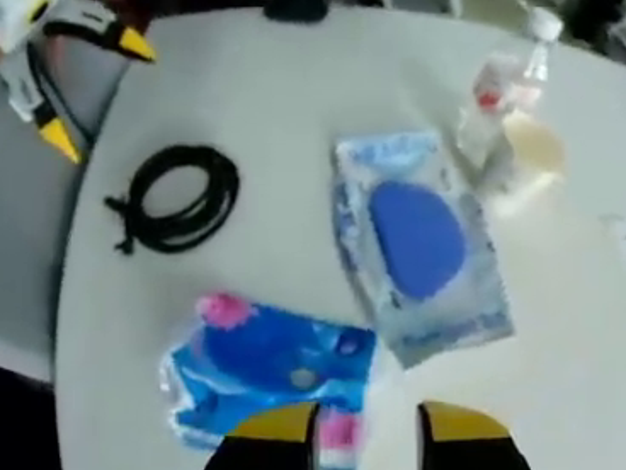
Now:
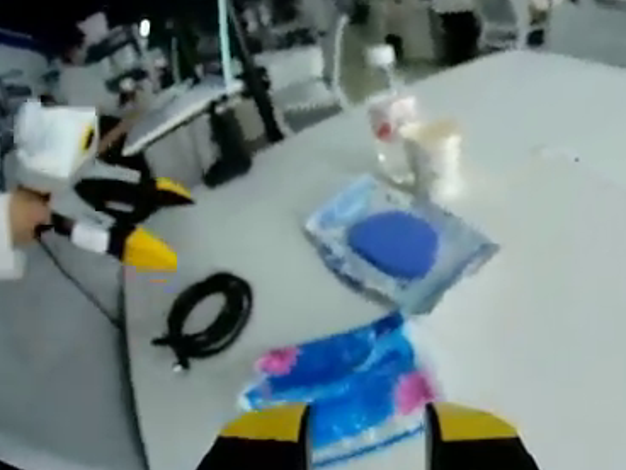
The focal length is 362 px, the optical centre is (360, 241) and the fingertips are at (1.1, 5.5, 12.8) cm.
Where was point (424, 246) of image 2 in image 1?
[443, 260]
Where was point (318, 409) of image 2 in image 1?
[240, 402]
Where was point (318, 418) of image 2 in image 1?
[237, 407]
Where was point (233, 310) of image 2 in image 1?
[208, 207]
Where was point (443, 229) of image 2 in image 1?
[474, 253]
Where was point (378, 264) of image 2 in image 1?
[385, 252]
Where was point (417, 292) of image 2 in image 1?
[406, 320]
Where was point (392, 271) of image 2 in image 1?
[393, 271]
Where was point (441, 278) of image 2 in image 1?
[439, 322]
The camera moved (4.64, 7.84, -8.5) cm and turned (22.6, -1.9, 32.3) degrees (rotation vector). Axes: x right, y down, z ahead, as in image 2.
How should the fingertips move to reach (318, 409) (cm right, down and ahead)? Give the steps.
In image 1: (240, 402)
Lens distortion: noticeable, but triangulation still works here
With the camera's turn undone = (240, 402) rotated by (-22.6, 1.9, -32.3) degrees = (402, 672)
Disparity in y = 672 - 409 = 263 px
Pixels from centre = 672 - 241 = 431 px
Depth = (focal length * move down - pixels from centre * move ahead) / disparity = (362 * 7.84 - 431 * (-8.5)) / 263 = (2838.08 - (-3663.5)) / 263 = 6501.58 / 263 = 24.7 cm
Right of the camera ~ -3.1 cm
Down from the camera ~ 12.5 cm
Offset = (right, down, depth) - fingertips = (-3.1, 12.5, 24.7) - (1.1, 5.5, 12.8) = (-4.2, 7.0, 11.9) cm
Between the fingers? no
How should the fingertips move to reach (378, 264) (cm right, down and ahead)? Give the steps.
In image 1: (385, 252)
Lens distortion: small
With the camera's turn undone = (385, 252) rotated by (-22.6, 1.9, -32.3) degrees = (443, 376)
Disparity in y = 376 - 264 = 112 px
Pixels from centre = 376 - 241 = 135 px
Depth = (focal length * move down - pixels from centre * move ahead) / disparity = (362 * 7.84 - 135 * (-8.5)) / 112 = (2838.08 - (-1147.5)) / 112 = 3985.58 / 112 = 35.6 cm
Right of the camera = (x - centre x) * depth / focal length = (378 - 360) * 35.6 / 362 = 1.8 cm
Down from the camera = (y - centre y) * depth / focal length = (264 - 241) * 35.6 / 362 = 2.3 cm
Offset = (right, down, depth) - fingertips = (1.8, 2.3, 35.6) - (1.1, 5.5, 12.8) = (0.7, -3.2, 22.8) cm
Between the fingers? no
